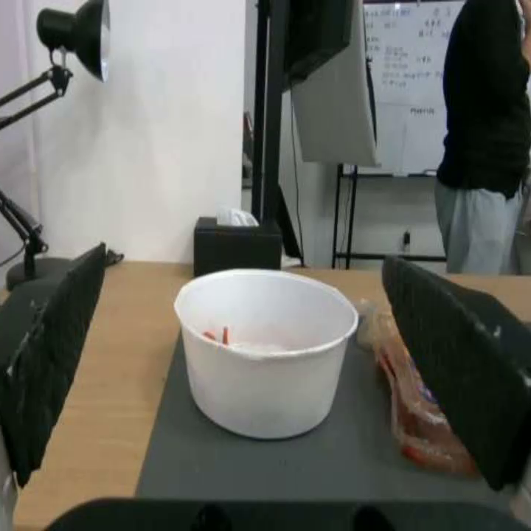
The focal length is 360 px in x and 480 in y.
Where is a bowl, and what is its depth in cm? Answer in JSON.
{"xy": [268, 355], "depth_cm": 36.5}
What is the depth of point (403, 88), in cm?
260.3
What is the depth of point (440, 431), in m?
0.378
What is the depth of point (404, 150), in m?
2.683
